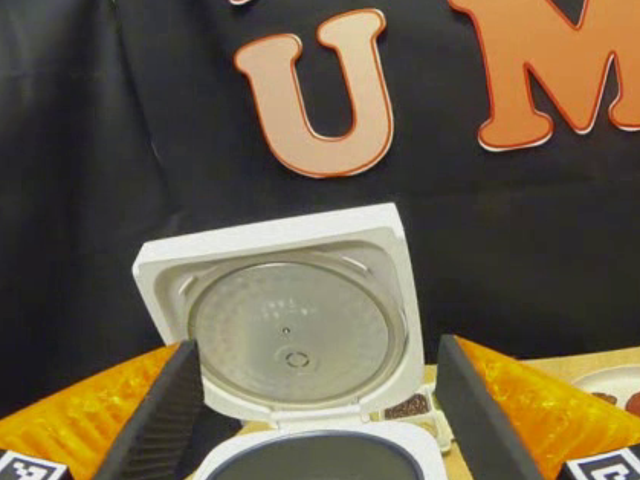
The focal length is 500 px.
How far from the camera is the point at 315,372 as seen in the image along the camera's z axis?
0.475 m

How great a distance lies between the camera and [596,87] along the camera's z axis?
24.12 inches

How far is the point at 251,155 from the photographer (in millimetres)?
1030

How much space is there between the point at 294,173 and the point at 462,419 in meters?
0.893

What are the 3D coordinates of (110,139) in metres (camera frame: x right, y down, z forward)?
(-0.472, -0.240, 1.003)

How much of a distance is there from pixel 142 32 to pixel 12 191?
0.560 m

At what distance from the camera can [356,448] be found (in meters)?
0.467

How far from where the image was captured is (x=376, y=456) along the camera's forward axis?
1.495ft

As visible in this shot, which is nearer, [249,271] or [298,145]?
[249,271]

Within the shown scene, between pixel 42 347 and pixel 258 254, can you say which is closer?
pixel 258 254

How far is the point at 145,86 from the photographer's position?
3.538 ft

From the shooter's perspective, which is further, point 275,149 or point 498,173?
point 275,149

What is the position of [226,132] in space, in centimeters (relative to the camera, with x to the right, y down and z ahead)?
(-20.9, -26.8, 104.5)

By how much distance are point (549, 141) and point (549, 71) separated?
0.123 metres

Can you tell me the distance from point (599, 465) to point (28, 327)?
92.3 centimetres

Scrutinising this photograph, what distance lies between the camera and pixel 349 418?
19.54 inches

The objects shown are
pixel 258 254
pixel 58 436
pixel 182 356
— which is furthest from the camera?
pixel 258 254

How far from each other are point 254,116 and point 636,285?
839mm

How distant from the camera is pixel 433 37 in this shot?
2.344 ft

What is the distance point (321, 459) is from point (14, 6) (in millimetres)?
1078

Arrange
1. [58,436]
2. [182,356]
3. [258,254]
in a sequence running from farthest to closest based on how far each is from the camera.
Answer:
[258,254]
[182,356]
[58,436]

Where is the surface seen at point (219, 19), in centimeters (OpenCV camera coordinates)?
(-22.1, -53.3, 93.4)

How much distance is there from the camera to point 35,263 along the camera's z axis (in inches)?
31.83
